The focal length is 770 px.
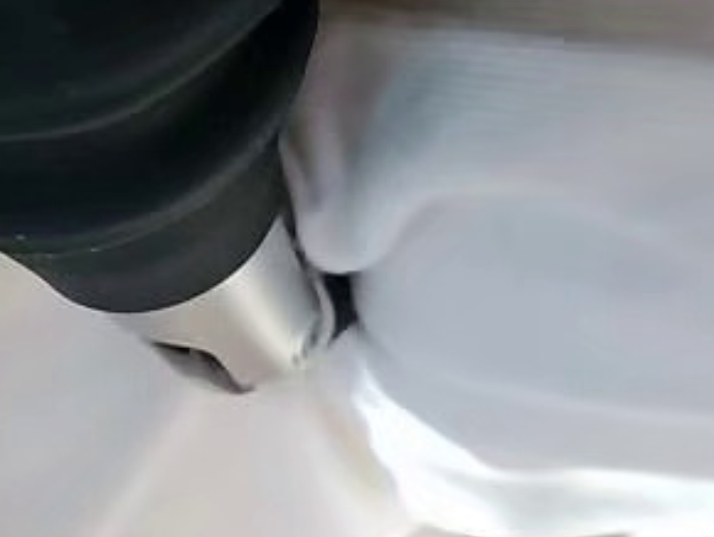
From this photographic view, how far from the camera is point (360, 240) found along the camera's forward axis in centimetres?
8.4

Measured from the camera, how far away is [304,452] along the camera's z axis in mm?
176

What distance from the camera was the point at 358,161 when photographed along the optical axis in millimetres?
77

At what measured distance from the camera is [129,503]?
17.3 centimetres

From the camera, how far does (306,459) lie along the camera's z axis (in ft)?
0.578

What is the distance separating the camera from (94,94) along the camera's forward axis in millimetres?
60
